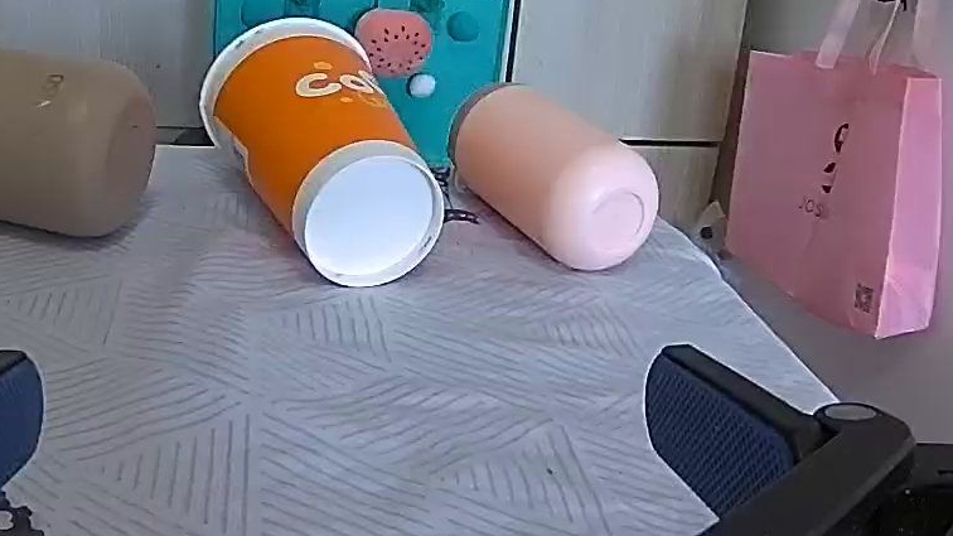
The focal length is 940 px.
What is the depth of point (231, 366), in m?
0.299
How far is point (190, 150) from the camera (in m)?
0.494
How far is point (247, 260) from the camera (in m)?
0.380
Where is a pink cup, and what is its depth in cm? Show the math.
Position in the image: (557, 175)
Opposite edges: (517, 228), (588, 121)
Span in pixels = √((588 − 517)² + (228 − 121)²) = 128 px
Real span ≈ 5.7 cm
Depth = focal length × real span ÷ span in pixels = 940 × 5.7 ÷ 128 = 41.9 cm
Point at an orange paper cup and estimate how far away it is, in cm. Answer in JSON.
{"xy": [324, 150], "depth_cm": 36.3}
